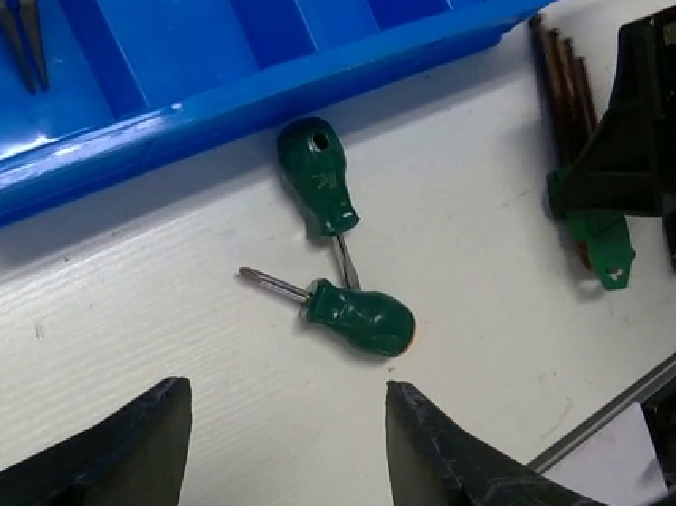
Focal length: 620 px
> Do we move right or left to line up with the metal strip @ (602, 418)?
right
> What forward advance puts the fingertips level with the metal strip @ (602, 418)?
roughly 0.139 meters
